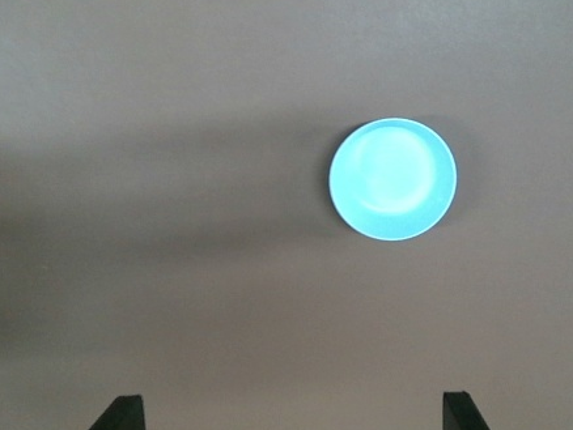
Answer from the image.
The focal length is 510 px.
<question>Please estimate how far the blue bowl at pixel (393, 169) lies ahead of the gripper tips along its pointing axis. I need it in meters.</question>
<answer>0.366 meters from the fingertips.</answer>
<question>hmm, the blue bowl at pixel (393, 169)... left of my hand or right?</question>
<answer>I'm going with right.</answer>
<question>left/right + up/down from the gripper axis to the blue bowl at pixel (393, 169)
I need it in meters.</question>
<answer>It's 0.081 meters to the right and 0.068 meters up.</answer>
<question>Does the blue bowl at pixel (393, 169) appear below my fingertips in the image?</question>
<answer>No.</answer>
